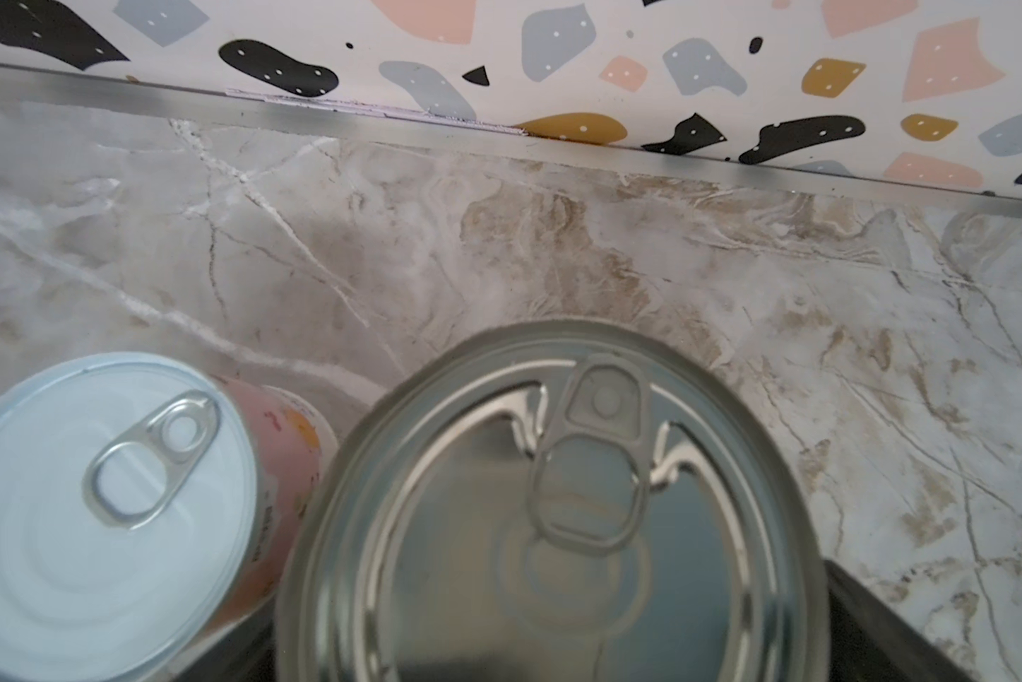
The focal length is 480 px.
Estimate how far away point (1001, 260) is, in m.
0.231
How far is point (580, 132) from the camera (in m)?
0.242
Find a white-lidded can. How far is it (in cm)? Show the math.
Pixel: (111, 503)
Edges: (18, 384), (190, 641)
Size in the image = sqrt((190 - 18)^2 + (641 - 384)^2) = 309 px
Real size: about 7.4 cm
Distance = focal length * real size / size in the image = 480 * 7.4 / 309 = 11.5 cm
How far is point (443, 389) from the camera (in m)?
0.081
